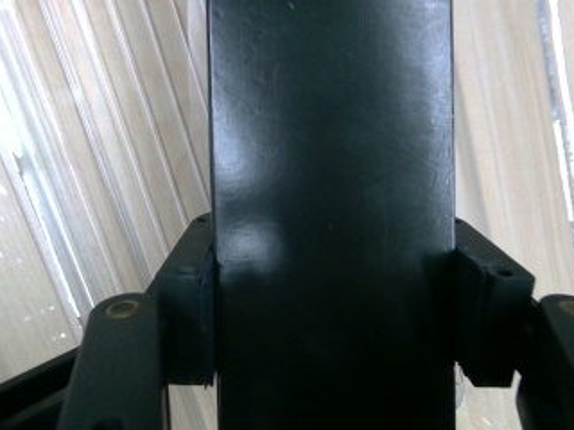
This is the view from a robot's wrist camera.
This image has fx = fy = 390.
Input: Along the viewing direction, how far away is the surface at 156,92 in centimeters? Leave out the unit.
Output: 14.7
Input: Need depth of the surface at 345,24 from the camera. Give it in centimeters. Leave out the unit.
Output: 7.6
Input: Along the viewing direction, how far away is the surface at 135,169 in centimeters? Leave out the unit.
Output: 14.7
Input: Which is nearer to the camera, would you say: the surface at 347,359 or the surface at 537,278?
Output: surface at 347,359
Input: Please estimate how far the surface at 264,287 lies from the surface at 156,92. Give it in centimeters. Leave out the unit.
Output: 10.1
